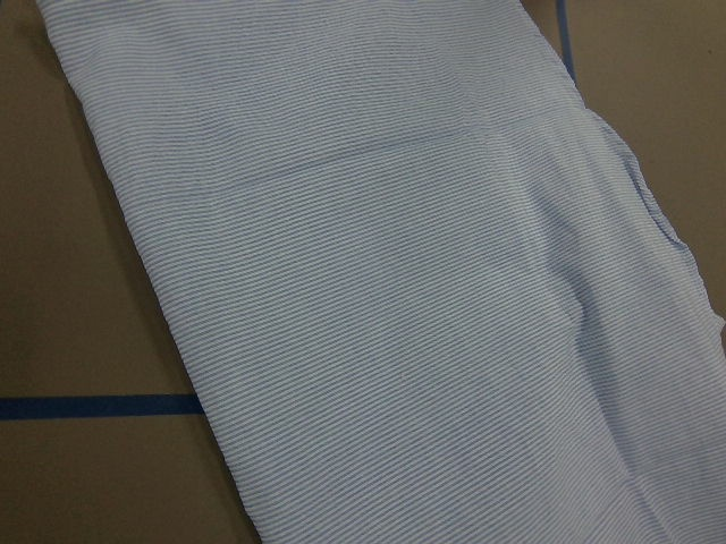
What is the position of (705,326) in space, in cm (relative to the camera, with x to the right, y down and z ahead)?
(24.4, 3.7, 37.5)

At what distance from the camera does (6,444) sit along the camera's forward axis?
0.764ft

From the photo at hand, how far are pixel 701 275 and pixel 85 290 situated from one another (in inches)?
17.22

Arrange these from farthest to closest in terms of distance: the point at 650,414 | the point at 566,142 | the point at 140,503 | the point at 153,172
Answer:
the point at 566,142, the point at 650,414, the point at 153,172, the point at 140,503

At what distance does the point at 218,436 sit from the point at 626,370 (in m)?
0.253

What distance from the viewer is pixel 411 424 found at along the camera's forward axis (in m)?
0.274

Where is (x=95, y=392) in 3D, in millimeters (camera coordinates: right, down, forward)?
(-127, 56, 250)

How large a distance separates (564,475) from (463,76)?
0.868 ft

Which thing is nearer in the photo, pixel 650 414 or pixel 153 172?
pixel 153 172

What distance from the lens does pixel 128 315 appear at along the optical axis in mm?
263

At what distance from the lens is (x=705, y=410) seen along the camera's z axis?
34.8 centimetres

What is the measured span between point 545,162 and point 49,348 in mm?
320

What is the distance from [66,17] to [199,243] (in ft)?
0.466

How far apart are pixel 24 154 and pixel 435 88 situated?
0.244 m

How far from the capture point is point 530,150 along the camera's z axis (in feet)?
1.203

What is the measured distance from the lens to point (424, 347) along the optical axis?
0.289 meters

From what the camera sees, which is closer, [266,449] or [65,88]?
[266,449]

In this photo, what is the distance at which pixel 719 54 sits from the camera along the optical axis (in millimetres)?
515

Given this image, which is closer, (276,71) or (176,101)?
(176,101)

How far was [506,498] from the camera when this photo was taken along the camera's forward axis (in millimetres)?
283

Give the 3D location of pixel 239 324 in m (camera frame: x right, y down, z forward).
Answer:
(-0.061, 0.025, 0.262)

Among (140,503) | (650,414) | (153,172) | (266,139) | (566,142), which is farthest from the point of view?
(566,142)

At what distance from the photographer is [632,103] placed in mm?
447
